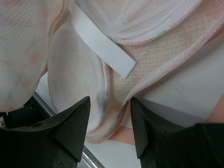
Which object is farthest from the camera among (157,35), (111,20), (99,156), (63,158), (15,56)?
(99,156)

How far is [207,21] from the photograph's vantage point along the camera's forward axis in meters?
0.084

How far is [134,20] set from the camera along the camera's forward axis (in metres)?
0.115

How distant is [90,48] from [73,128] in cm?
8.6

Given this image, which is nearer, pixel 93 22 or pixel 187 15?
pixel 187 15

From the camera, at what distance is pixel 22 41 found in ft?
0.507

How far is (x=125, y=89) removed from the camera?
137mm

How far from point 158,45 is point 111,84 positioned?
0.063 m

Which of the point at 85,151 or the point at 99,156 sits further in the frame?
the point at 85,151

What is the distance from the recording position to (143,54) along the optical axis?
0.380 ft

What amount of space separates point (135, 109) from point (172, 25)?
2.70 inches

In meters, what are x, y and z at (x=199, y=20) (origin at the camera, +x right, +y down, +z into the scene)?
(0.053, -0.040, 0.085)

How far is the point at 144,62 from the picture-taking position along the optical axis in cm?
11.7

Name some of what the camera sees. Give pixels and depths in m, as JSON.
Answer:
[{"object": "white elastic strap", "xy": [103, 52], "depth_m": 0.136}]

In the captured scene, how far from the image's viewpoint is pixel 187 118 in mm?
113

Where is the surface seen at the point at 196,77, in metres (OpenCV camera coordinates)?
(0.061, -0.005, 0.102)

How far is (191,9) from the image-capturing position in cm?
8.3
